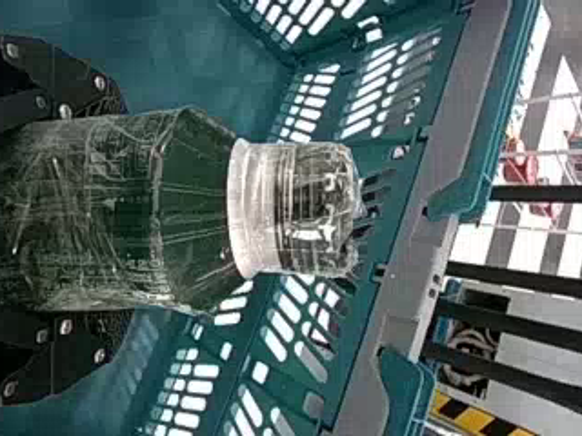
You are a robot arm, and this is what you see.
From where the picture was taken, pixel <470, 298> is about 188.1 cm away.
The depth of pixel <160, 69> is 34.0 cm.
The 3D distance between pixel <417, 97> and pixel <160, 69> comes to 21.6 cm.
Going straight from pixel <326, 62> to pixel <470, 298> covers 178.1 cm.
